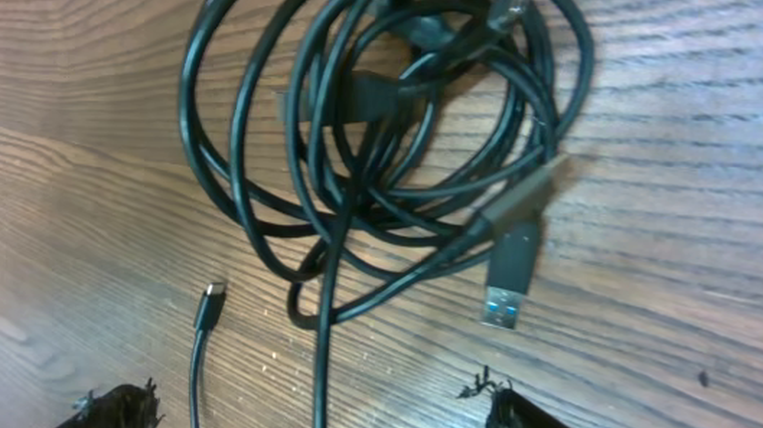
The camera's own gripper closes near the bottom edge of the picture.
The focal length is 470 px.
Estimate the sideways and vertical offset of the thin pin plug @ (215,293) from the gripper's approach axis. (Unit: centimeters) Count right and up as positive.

(-6.0, -6.0)

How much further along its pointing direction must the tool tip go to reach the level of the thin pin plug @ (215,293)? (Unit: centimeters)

14.5

